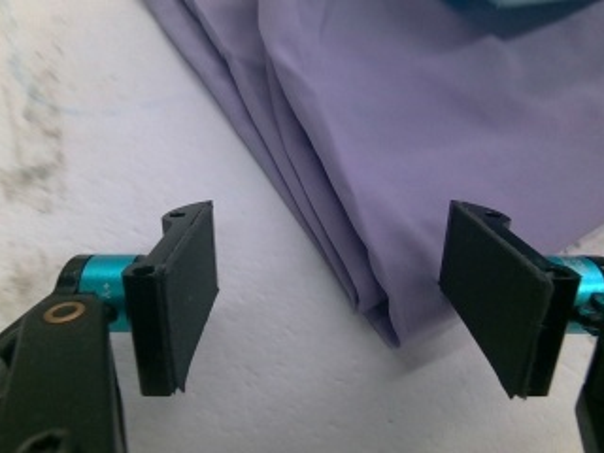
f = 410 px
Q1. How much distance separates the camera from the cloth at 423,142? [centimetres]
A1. about 13.3 centimetres

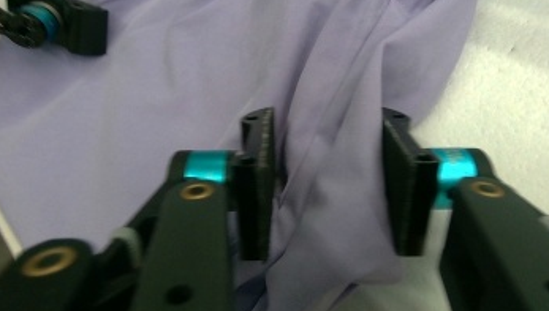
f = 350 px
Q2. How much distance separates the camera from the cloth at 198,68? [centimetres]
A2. about 14.1 centimetres

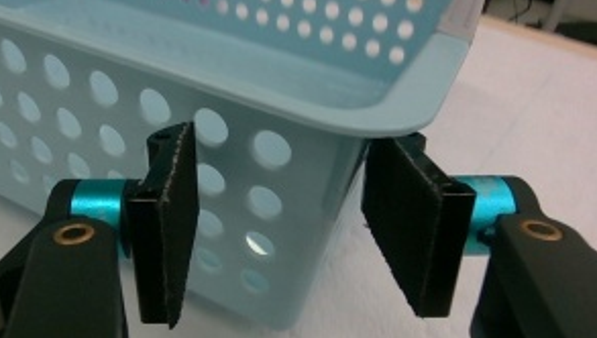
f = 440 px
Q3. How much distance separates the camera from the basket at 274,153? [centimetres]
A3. about 10.0 centimetres

